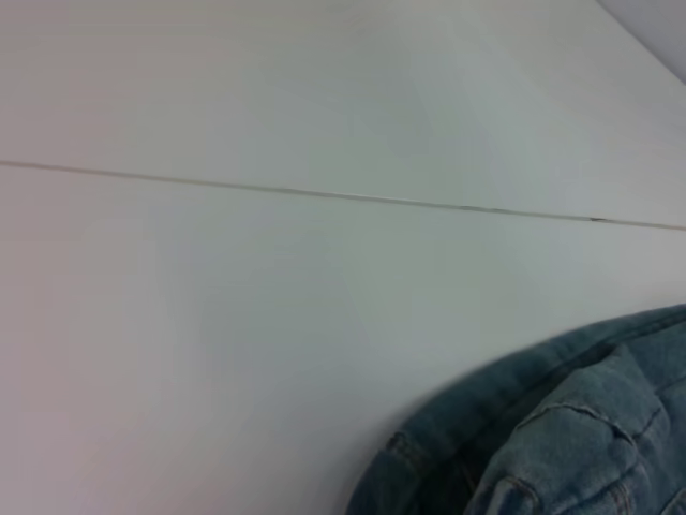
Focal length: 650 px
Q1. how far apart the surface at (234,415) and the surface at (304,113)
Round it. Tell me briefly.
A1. Roughly 26 cm in a straight line.

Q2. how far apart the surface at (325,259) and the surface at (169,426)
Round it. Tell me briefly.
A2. Roughly 14 cm in a straight line.

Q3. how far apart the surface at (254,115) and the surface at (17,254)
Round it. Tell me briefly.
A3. Roughly 20 cm in a straight line.

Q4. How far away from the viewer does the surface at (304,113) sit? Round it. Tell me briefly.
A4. Roughly 47 cm.

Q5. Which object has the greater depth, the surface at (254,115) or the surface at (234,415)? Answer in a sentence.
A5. The surface at (254,115) is further away.

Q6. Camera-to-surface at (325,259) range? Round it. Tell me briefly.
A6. Looks like 36 cm.

